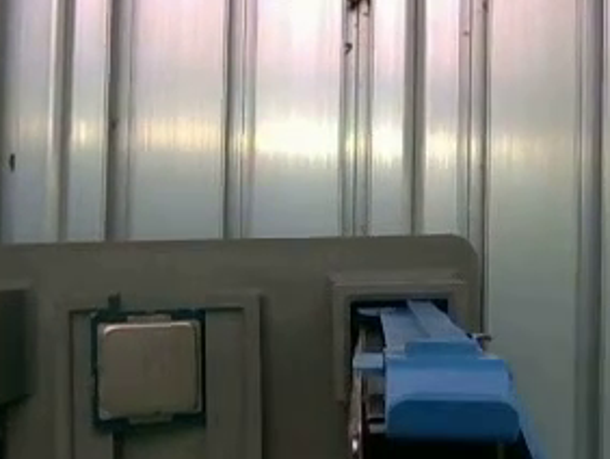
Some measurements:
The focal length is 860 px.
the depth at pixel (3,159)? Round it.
About 30 cm.
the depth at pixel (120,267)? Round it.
About 29 cm.
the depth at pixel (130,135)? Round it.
About 30 cm.
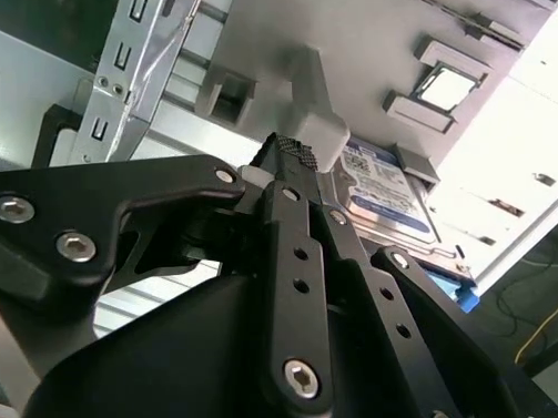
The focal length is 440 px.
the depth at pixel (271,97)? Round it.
About 36 cm.
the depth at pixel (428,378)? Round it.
About 8 cm.
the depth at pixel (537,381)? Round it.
About 188 cm.
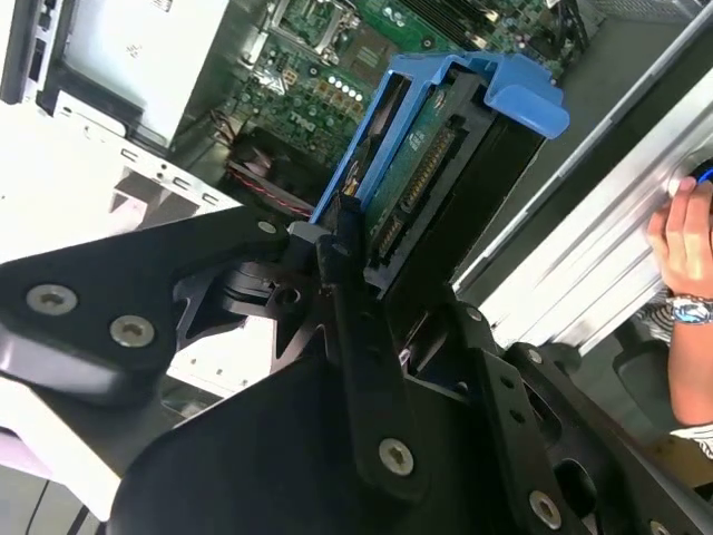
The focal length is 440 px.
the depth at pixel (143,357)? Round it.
About 7 cm.
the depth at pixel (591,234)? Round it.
About 51 cm.
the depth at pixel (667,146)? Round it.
About 45 cm.
